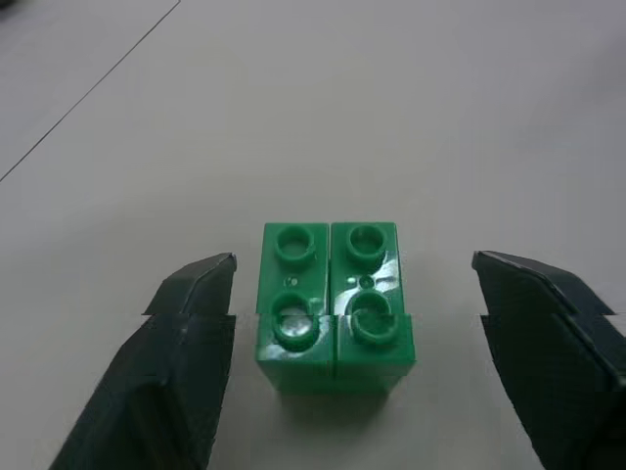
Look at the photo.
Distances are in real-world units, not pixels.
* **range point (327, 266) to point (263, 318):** 0.8 inches
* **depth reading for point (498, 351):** 3.4 inches
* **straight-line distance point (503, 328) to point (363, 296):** 1.2 inches
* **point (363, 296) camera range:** 3.4 inches
